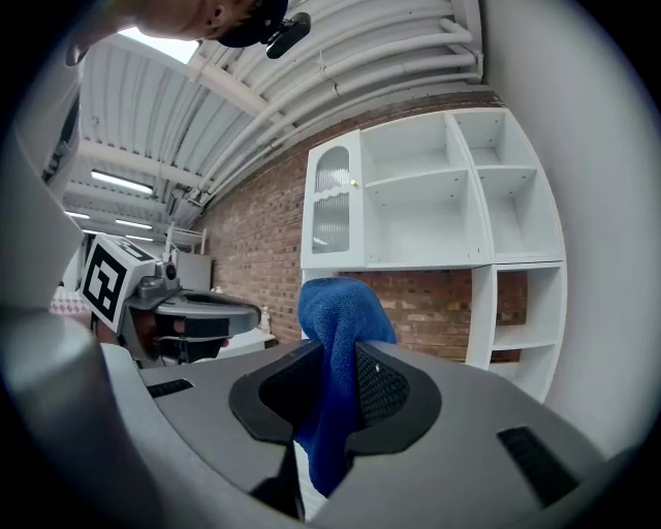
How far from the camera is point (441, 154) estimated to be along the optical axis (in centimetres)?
62.3

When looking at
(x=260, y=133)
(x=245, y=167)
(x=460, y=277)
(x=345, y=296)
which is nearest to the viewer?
(x=345, y=296)

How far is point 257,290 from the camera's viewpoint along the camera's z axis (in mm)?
1349

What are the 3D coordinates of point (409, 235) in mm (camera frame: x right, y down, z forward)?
(337, -134, 697)

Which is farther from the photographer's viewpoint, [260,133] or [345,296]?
[260,133]

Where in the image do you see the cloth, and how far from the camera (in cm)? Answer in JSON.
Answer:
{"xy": [337, 310], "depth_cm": 10.5}

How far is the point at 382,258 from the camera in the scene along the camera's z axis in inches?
28.58

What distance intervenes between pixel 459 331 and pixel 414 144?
0.947 meters

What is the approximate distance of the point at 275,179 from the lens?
4.594ft

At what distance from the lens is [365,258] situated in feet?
1.754

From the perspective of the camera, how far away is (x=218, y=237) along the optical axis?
2.004 metres

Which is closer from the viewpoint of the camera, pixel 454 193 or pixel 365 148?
pixel 454 193

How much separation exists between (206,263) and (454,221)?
2766 millimetres

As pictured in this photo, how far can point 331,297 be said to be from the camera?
0.112 m

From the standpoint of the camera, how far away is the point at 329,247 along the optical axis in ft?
2.016

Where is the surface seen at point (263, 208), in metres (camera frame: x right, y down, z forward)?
(-0.750, -0.555, 1.431)

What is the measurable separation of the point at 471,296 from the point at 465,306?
0.057 metres

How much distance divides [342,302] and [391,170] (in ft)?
2.889
